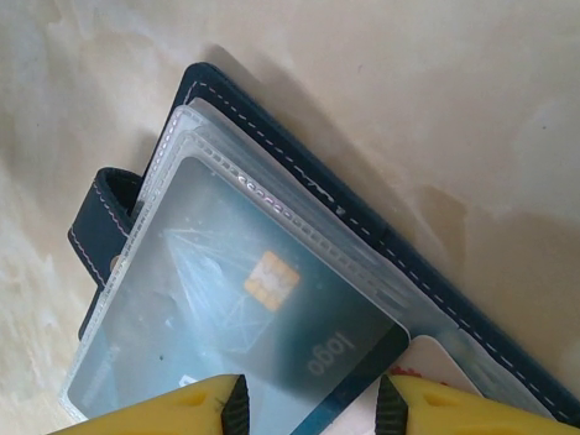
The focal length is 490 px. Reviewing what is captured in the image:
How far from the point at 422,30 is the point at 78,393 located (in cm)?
12.3

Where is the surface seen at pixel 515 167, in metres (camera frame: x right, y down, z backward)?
(0.037, -0.008, -0.077)

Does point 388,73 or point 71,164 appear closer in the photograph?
point 388,73

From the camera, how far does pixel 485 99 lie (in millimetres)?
78

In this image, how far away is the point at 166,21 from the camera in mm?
120

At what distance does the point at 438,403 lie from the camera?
7.7cm

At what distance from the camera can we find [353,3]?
89 mm

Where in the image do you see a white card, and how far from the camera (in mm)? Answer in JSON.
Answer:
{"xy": [440, 366], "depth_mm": 84}

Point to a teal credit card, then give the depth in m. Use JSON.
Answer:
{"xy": [229, 295], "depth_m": 0.099}

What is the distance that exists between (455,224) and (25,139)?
152 mm

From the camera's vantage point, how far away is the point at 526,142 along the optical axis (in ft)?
0.248

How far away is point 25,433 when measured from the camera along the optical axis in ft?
0.711

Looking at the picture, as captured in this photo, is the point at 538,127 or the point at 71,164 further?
the point at 71,164

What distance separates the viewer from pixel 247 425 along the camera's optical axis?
0.331ft

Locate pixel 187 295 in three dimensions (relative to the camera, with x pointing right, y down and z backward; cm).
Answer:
(-2.2, 1.7, -10.4)

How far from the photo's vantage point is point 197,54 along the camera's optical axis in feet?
0.380

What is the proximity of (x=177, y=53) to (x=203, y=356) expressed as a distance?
2.83 inches

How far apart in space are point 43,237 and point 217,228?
109 mm
